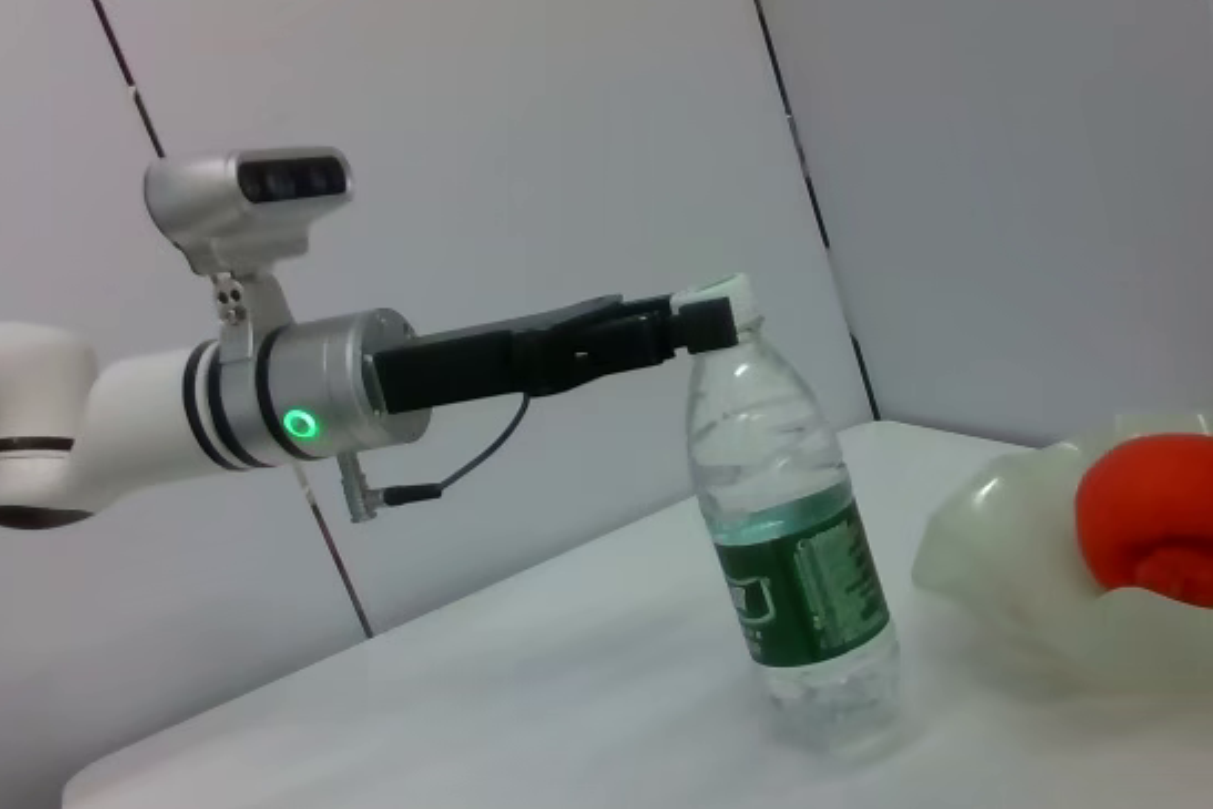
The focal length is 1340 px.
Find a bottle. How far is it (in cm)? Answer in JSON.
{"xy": [763, 451], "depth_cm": 54.2}
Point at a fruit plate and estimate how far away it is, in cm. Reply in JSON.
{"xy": [1001, 553], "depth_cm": 62.0}
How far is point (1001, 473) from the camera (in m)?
0.65
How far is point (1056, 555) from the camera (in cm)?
61.8
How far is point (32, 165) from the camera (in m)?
0.78
